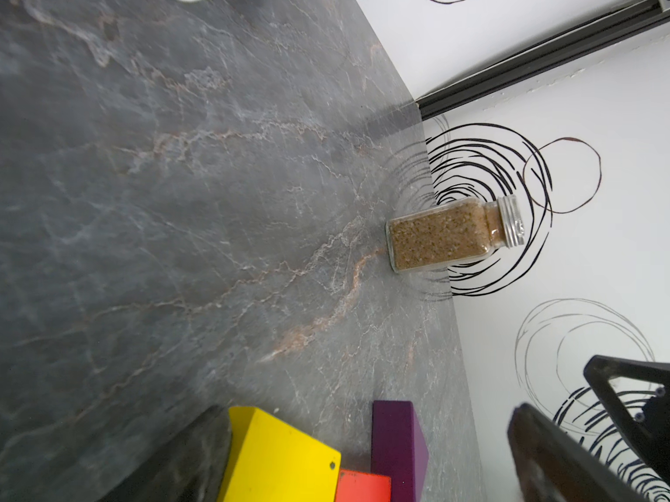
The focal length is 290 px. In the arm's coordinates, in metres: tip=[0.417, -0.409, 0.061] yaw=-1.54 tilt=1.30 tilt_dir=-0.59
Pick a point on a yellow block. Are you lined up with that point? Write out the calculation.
Yellow block: pixel (277, 458)
Where the gripper would land if it went straight down: (277, 414)
Offset right in the image ≈ 0.003 m
Offset up in the image ≈ -0.013 m
Image right, in the arm's axes = (cos(yaw), sin(yaw)) = (cos(-1.54), sin(-1.54)) = (0.031, -1.000)
Image up, in the arm's axes = (-sin(yaw), cos(yaw)) = (1.000, 0.031)
Move = offset right × image right + offset up × image up = 0.003 × (0.031, -1.000) + (-0.013) × (1.000, 0.031) = (-0.013, -0.003) m
Target = tip + move = (0.417, -0.409) + (-0.013, -0.003) = (0.404, -0.412) m
Distance to move = √((-0.013)² + (-0.003)²) = 0.013 m
Lined up (within 0.02 m)? 0.013 < 0.02, so yes
